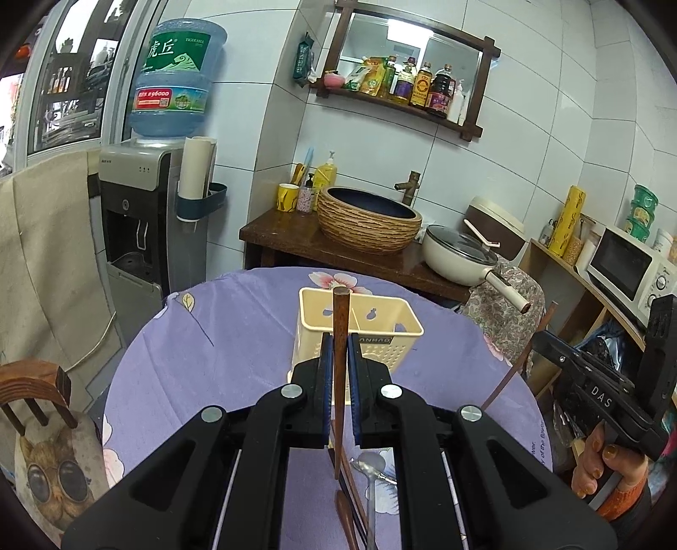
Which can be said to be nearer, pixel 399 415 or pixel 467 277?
pixel 399 415

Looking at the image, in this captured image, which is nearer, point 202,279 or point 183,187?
point 183,187

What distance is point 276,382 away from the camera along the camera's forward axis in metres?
0.348

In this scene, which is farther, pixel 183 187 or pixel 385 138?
pixel 385 138

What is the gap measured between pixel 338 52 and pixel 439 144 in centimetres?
61.6

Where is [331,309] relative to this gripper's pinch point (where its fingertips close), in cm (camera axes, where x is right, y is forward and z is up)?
(-0.9, 19.7, -1.2)

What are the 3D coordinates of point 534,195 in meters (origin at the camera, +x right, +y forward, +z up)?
(0.996, 1.004, 0.395)

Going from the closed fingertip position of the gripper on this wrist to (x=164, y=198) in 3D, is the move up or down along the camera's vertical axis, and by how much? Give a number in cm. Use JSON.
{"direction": "up", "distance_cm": 23.8}

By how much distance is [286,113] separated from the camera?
822mm

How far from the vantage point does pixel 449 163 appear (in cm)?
102.2

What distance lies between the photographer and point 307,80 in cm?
73.1

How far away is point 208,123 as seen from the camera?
696 mm

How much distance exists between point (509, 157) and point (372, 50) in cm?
80.4

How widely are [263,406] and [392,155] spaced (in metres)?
1.158

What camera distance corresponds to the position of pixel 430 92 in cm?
81.3

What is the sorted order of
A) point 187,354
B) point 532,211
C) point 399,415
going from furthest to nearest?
point 532,211, point 187,354, point 399,415

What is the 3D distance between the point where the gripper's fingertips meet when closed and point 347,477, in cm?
23.9

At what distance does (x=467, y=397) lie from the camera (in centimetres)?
38.5

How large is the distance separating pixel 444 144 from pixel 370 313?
1.001 m

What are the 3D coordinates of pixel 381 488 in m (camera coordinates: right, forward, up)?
(0.053, 0.234, -0.263)

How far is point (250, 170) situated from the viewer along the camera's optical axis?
765mm

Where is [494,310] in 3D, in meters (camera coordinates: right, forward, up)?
(0.536, 0.773, -0.129)

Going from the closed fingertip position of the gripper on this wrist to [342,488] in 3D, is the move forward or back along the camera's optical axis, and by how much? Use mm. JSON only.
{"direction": "forward", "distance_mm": 97}

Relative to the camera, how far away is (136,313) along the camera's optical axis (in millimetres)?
734

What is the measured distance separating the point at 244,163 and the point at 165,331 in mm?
606

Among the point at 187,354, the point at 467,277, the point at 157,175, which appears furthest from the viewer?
the point at 467,277

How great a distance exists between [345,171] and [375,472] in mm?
1109
